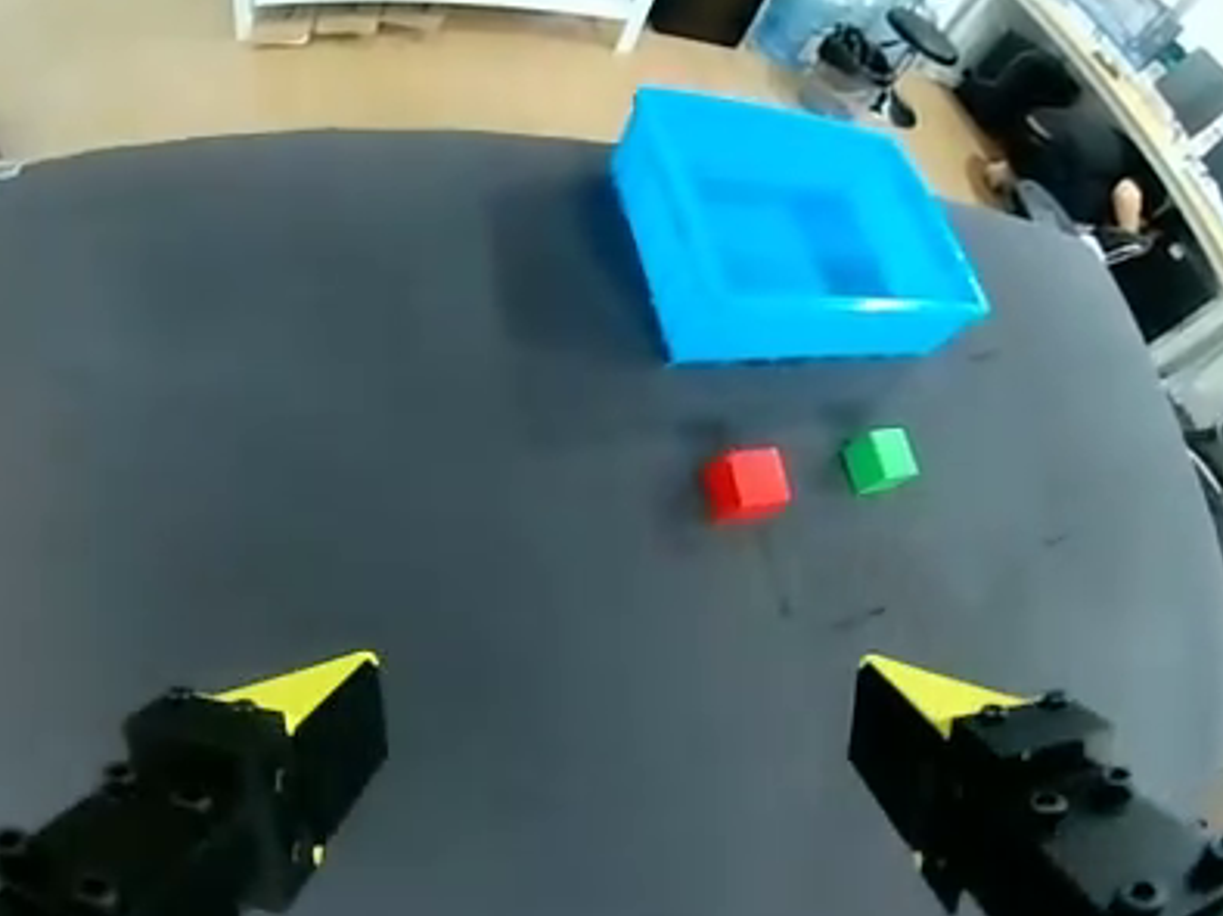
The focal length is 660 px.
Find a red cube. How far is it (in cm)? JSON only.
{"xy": [749, 476], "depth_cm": 32.1}
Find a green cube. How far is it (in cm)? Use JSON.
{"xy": [880, 461], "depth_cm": 35.5}
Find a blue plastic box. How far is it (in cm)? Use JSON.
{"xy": [789, 234], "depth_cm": 45.0}
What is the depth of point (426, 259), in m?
0.350
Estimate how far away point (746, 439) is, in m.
0.365
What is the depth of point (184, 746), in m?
0.062
